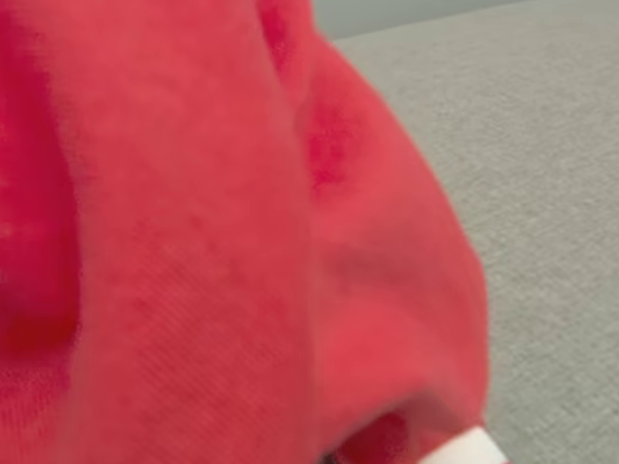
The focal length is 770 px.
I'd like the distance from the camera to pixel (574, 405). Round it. around 0.24 m
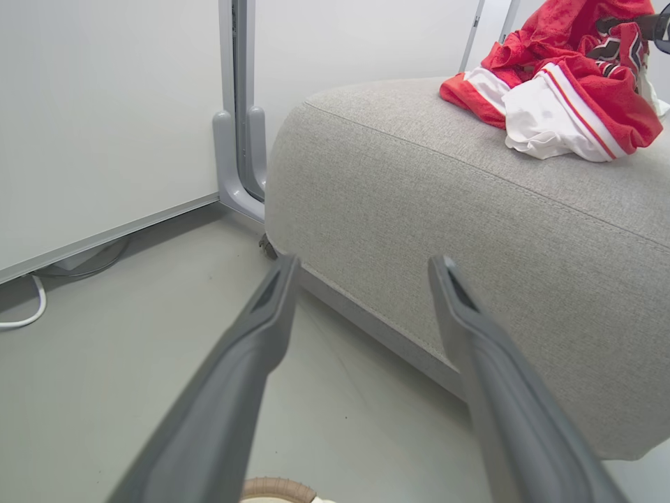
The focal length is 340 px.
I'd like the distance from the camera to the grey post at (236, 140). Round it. around 0.72 m
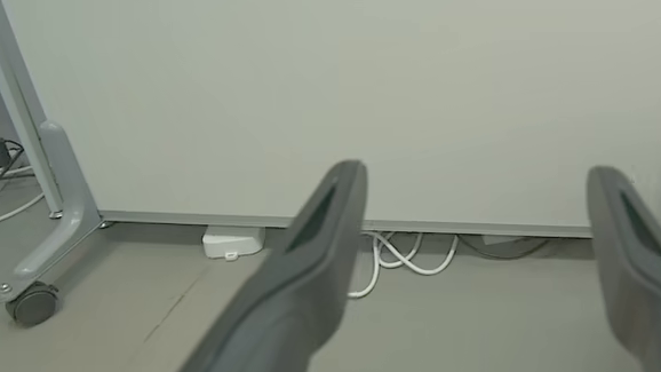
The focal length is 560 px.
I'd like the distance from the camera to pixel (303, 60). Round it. around 0.79 m
